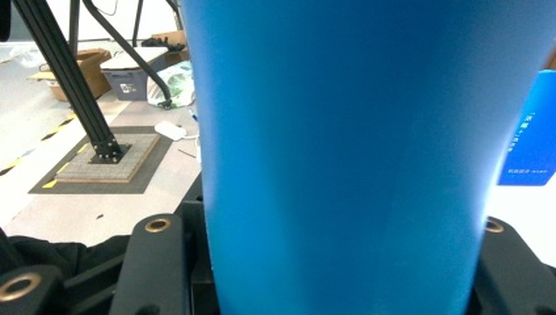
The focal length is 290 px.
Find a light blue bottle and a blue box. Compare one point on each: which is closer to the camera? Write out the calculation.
Light blue bottle: pixel (362, 95), depth ≈ 4.0 cm
Blue box: pixel (530, 166), depth ≈ 36.0 cm
Comparison: 4.0 < 36.0
Closer: light blue bottle
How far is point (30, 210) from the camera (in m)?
1.33
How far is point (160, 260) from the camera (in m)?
0.07
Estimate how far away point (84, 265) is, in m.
0.39
